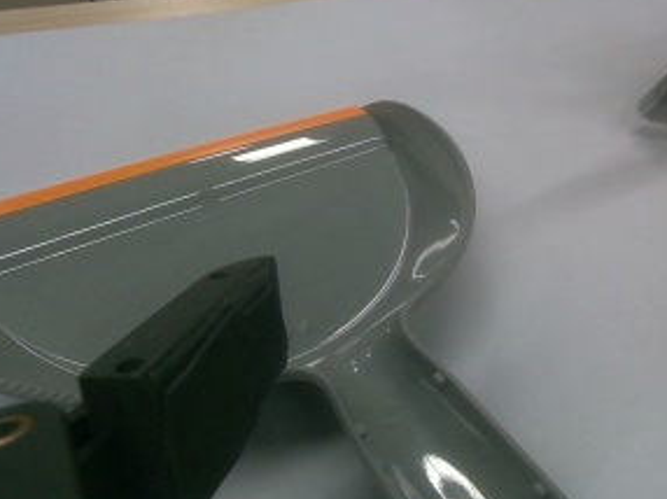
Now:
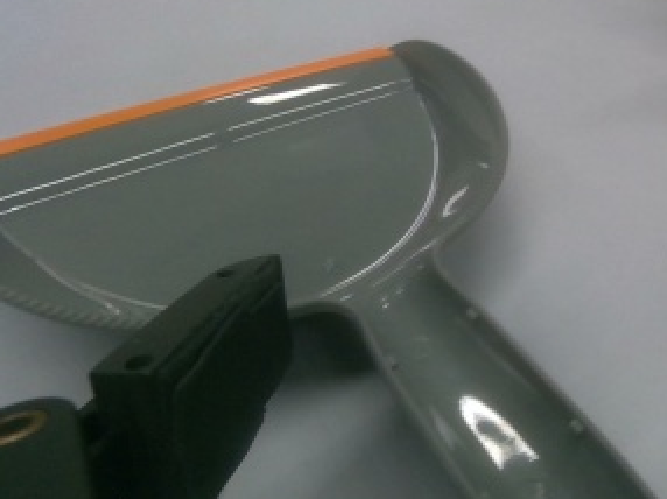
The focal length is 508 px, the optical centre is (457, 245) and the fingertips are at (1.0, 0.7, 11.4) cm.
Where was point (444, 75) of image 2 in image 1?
[414, 133]
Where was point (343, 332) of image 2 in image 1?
[313, 400]
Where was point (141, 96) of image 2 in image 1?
[126, 157]
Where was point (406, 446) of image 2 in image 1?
out of view
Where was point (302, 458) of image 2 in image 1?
out of view
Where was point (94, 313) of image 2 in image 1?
[65, 389]
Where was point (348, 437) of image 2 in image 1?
out of view
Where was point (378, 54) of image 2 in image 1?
[353, 113]
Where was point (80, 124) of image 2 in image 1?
[62, 188]
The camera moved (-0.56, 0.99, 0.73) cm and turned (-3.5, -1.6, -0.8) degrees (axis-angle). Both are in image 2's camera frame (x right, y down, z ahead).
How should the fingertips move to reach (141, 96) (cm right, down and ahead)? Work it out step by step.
Match in image 1: (126, 157)
Lens distortion: small
Corrected for the turn = (126, 157) rotated by (3.5, 1.6, 0.8) degrees = (143, 122)
Parallax in y = 122 − 96 = 26 px
Pixels from centre = 122 − 245 = -123 px
Depth = (focal length × move down − pixels from centre × move ahead) / parallax = (508 × 0.99 − (-123) × 0.73) / 26 = (502.92 − (-89.79)) / 26 = 592.71 / 26 = 22.8 cm
Right of the camera ≈ -14.4 cm
Down from the camera ≈ -6.7 cm
From the fingertips = (right, down, depth) − fingertips = (-14.4, -6.7, 22.8) − (1.0, 0.7, 11.4) = (-15.4, -7.4, 11.4) cm
If I closed now, would that point be between the fingertips? no
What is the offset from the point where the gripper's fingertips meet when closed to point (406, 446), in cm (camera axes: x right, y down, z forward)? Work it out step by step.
Match in image 1: out of view, so can't triangulate
Depth ≈ 13.4 cm
Right of the camera = (x − centre x) × depth / focal length = (406 − 457) × 13.4 / 508 = -1.3 cm
Down from the camera = (y − centre y) × depth / focal length = (446 − 245) × 13.4 / 508 = 5.3 cm
From the fingertips = (right, down, depth) − fingertips = (-1.3, 5.3, 13.4) − (1.0, 0.7, 11.4) = (-2.3, 4.6, 2.0) cm
If I closed now, would that point be between the fingertips? no
